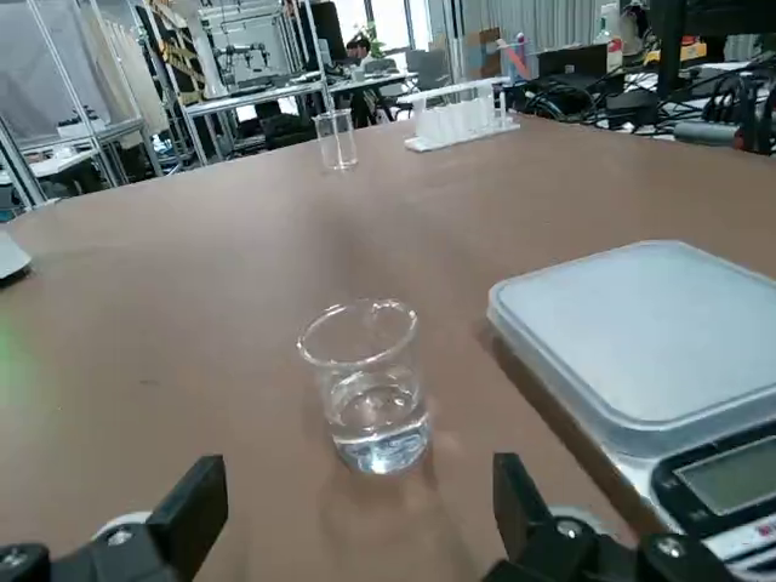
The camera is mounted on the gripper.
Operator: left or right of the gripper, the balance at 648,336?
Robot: Going by the photo, right.
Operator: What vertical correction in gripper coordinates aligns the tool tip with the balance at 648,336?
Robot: Shift 2.3 cm up.
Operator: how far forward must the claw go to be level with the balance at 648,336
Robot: Roughly 8.5 cm ahead of the tips.
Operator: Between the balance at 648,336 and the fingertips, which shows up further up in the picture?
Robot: In the picture, the balance at 648,336 appears further up.
